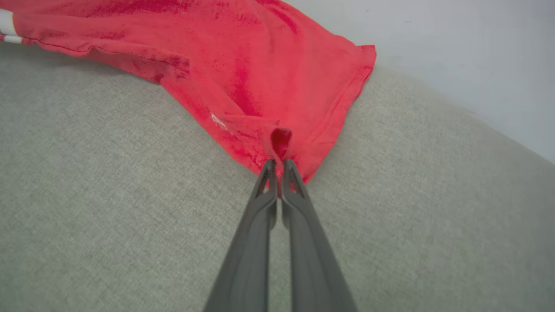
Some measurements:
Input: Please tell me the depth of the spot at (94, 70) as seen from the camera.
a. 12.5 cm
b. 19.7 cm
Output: b.
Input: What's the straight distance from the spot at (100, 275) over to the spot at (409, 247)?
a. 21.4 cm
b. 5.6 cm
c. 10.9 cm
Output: a.
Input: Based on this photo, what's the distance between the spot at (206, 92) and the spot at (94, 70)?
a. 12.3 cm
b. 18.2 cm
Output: a.
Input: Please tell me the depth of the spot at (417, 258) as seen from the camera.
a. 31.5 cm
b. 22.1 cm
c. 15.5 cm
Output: c.
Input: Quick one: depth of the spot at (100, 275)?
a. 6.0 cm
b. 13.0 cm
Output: b.
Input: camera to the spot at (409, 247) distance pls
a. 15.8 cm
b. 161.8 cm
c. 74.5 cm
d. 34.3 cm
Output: a.
